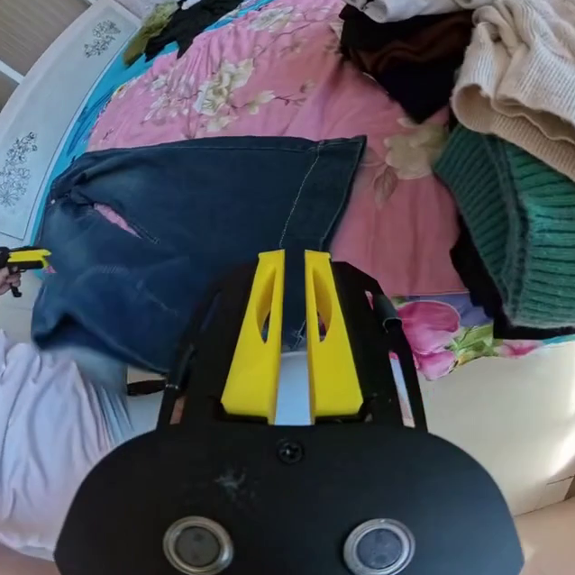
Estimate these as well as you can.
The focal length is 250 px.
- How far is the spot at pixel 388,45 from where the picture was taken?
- 19.6 cm
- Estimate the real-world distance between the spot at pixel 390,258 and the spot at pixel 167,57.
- 101.9 cm
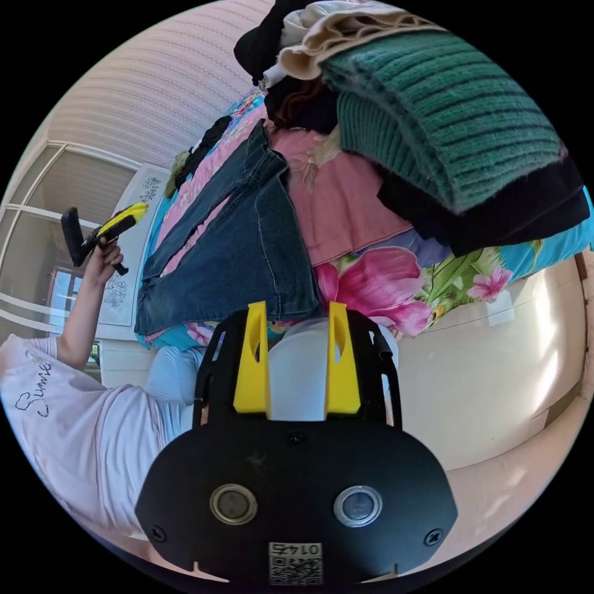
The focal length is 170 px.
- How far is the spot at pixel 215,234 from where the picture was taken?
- 31.9 cm
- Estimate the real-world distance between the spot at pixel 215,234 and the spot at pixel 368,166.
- 30.1 cm
